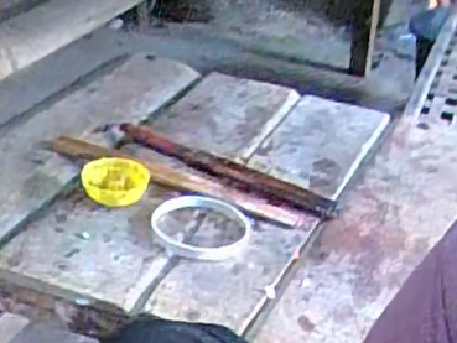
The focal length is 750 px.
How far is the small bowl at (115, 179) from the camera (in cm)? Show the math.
Endpoints: (80, 180), (150, 180)
Physical span ≈ 6.7 cm
Span in the image = 150 − 80 = 70 px
Distance = focal length × physical span / span in the image = 750 × 6.7 / 70 = 71.8 cm
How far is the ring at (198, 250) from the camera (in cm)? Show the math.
Endpoints: (150, 218), (249, 238)
Physical span ≈ 9.3 cm
Span in the image = √((249 − 150)² + (238 − 218)²) = 101 px
Distance = focal length × physical span / span in the image = 750 × 9.3 / 101 = 69.1 cm
